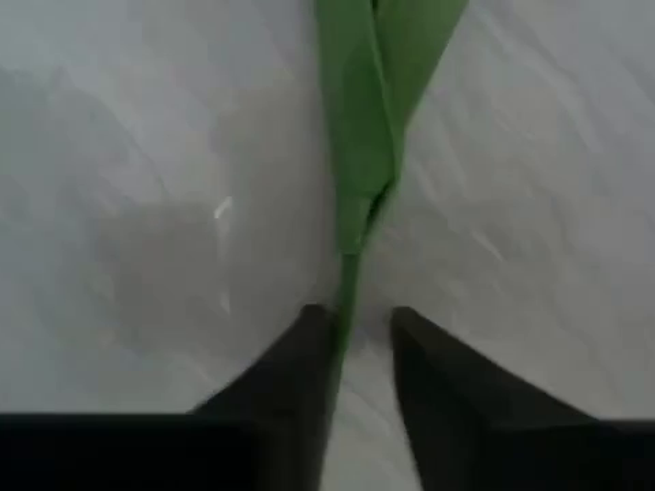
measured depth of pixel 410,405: 91 millimetres
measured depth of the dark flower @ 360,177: 88 millimetres
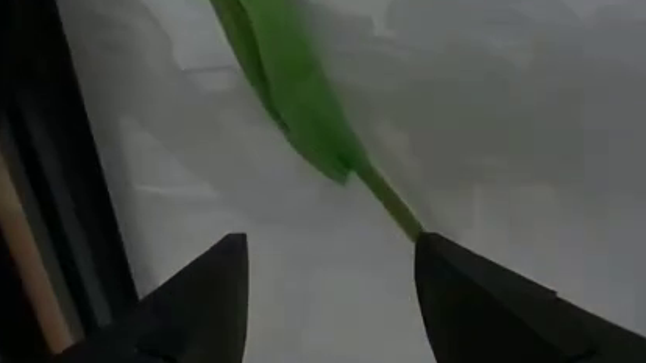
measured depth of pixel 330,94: 127 millimetres
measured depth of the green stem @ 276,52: 121 millimetres
